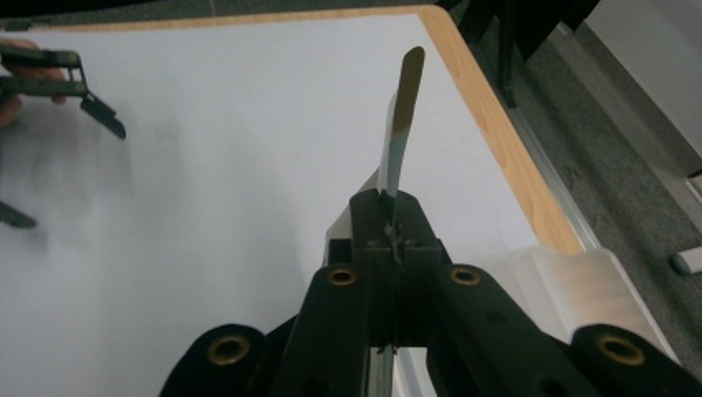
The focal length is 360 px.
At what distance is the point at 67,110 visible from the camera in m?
0.350

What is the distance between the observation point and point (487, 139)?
0.431 m

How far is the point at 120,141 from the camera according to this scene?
344 millimetres

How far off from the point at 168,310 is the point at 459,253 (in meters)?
0.258

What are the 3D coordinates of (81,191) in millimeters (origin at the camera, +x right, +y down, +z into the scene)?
(-239, -6, 318)

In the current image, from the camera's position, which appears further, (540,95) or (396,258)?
(540,95)

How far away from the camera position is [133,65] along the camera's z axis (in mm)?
386

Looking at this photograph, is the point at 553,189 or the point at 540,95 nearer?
the point at 553,189

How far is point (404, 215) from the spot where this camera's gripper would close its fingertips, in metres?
0.016

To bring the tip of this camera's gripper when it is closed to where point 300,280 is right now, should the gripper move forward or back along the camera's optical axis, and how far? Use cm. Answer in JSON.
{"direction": "forward", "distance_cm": 19.8}

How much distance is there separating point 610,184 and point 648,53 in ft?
1.798

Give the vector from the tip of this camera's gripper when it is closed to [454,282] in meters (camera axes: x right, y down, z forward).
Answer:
(0.012, 0.010, -0.041)

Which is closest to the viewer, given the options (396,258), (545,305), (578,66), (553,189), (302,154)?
(396,258)

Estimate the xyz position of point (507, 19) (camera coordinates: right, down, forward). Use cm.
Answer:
(53.9, -61.5, 122.7)

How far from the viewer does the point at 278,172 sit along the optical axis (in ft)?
1.160

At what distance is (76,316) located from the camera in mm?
275

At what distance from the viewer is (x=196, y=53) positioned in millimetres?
405

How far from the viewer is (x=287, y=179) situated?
35.1cm

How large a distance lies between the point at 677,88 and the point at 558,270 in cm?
147.0

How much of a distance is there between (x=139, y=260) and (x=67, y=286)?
5.4 cm

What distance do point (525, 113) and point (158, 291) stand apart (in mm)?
1358

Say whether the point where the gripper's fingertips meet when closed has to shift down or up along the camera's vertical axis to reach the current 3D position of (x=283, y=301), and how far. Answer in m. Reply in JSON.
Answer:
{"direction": "down", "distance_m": 0.080}

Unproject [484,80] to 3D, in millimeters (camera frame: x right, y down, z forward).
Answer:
(178, -157, 477)

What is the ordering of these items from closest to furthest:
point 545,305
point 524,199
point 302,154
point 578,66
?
1. point 545,305
2. point 302,154
3. point 524,199
4. point 578,66

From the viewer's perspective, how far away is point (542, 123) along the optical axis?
4.287 feet

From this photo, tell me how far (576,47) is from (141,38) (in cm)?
170.8

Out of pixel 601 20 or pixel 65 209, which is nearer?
pixel 65 209
